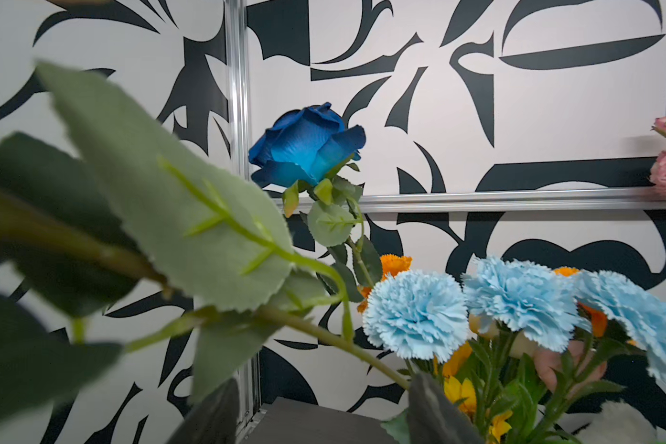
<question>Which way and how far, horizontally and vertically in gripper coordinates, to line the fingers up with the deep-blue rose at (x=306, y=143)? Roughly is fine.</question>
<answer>left: 0.01 metres / up: 0.03 metres</answer>
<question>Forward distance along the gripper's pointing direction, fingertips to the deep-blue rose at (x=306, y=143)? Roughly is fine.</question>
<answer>0.13 metres</answer>
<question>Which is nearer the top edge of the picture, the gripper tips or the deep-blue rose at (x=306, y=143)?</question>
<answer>the deep-blue rose at (x=306, y=143)</answer>
